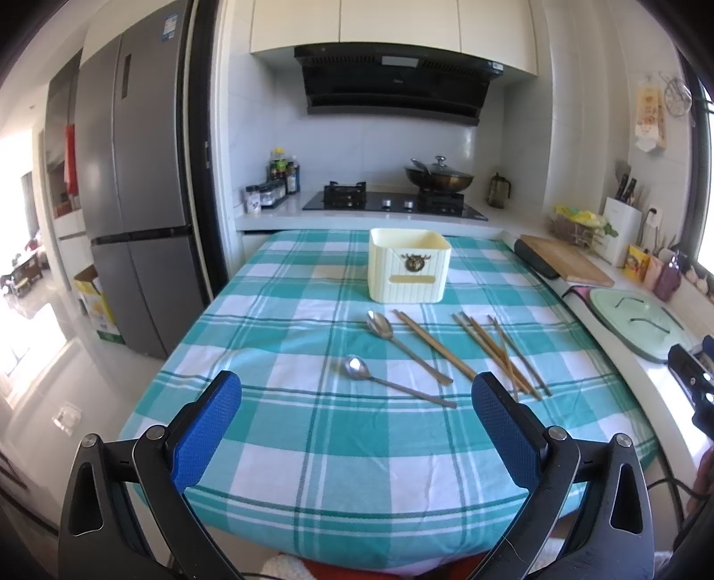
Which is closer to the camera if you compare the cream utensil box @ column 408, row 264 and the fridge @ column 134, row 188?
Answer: the cream utensil box
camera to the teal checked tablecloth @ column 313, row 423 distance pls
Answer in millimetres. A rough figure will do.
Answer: 327 millimeters
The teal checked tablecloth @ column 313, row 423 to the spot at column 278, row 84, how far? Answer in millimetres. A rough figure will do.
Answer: 1587 millimeters
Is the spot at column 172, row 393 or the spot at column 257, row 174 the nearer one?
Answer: the spot at column 172, row 393
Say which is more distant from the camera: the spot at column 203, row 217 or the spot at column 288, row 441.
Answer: the spot at column 203, row 217
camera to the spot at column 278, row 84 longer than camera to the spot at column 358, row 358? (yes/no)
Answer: yes
